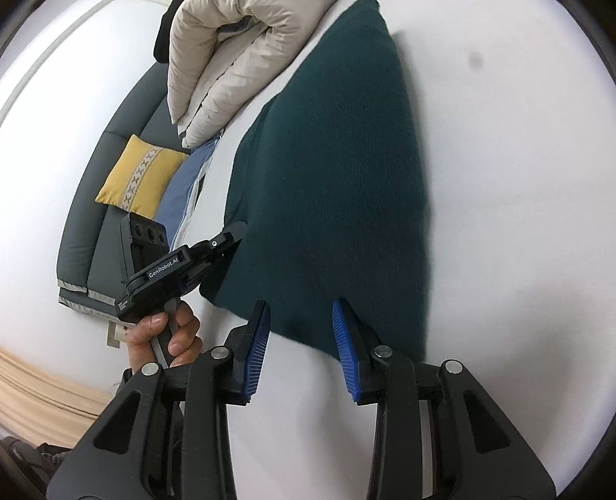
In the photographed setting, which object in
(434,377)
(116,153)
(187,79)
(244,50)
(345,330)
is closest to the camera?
(434,377)

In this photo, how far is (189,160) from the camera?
1020mm

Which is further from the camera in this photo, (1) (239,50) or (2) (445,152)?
(1) (239,50)

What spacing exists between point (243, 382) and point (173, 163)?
142.7 cm

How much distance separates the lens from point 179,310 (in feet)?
0.64

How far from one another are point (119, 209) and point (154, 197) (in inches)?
11.58

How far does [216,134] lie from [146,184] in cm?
53.8

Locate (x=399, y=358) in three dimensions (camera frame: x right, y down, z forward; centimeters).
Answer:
(3.2, 3.6, 6.8)

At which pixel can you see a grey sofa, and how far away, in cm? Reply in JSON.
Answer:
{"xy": [112, 162], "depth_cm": 111.5}

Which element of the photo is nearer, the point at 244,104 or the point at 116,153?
the point at 244,104

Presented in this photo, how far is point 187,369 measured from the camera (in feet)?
0.22

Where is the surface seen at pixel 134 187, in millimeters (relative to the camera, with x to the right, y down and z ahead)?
(-923, -346, 1057)

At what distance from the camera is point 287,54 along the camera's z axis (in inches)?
17.81

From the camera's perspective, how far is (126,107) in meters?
1.10

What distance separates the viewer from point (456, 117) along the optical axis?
0.10 metres

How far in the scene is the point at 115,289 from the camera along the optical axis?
3.672ft

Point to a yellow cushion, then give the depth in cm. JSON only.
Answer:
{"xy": [142, 177], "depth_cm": 107.6}

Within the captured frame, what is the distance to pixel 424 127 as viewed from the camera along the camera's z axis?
11.3 cm

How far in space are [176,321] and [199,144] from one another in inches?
42.68
